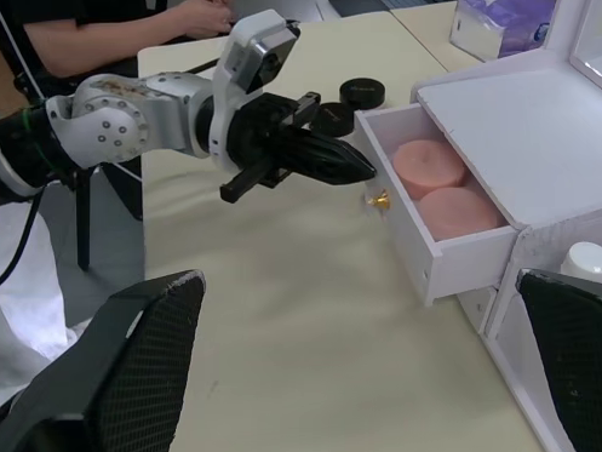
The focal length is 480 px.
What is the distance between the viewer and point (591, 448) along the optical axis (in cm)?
7.5

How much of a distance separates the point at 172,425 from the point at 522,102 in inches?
12.92

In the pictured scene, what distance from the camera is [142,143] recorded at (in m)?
0.369

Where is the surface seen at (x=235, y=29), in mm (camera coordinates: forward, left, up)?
(304, 40, 123)

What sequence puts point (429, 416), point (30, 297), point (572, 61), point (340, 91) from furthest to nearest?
point (30, 297)
point (340, 91)
point (572, 61)
point (429, 416)

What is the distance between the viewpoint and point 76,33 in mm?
897

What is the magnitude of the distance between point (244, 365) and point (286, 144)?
157 mm

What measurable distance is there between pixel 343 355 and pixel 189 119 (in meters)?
0.206

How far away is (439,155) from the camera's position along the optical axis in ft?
1.117

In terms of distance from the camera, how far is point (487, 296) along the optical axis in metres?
0.303

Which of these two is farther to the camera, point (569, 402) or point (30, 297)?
point (30, 297)

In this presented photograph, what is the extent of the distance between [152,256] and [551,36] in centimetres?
36.3

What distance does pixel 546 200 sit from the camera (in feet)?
0.857

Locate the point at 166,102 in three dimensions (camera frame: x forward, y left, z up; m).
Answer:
(0.358, 0.098, 0.091)

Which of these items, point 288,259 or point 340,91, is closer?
point 288,259

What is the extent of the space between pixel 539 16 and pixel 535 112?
1.185ft

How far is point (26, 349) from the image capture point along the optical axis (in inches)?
34.30

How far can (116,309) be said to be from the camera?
0.073 m

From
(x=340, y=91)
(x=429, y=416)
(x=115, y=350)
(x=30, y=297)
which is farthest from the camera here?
(x=30, y=297)

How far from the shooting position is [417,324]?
349mm

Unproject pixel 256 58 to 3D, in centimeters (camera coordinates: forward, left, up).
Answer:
(30.3, 2.7, 10.4)

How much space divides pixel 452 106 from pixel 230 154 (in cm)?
16.1
